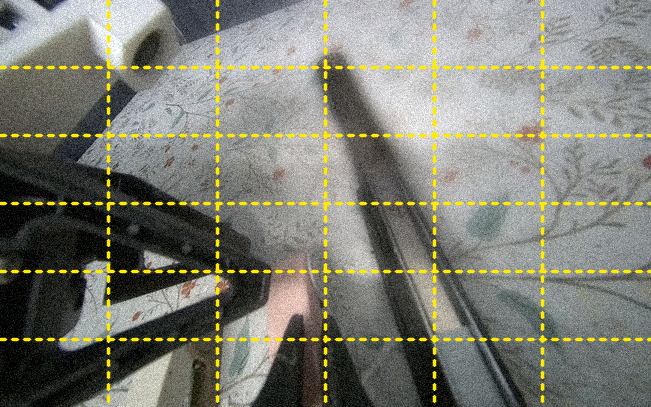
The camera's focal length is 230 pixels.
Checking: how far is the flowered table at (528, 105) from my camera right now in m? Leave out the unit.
0.146
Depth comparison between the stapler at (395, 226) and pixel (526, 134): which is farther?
pixel (526, 134)
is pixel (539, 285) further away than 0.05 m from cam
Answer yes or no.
yes
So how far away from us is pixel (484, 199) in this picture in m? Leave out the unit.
0.129
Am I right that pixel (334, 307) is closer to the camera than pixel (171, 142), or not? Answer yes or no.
yes
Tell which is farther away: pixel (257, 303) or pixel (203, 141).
pixel (203, 141)
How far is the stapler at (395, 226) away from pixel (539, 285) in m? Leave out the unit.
0.066
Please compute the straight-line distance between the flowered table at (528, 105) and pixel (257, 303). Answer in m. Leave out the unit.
0.194
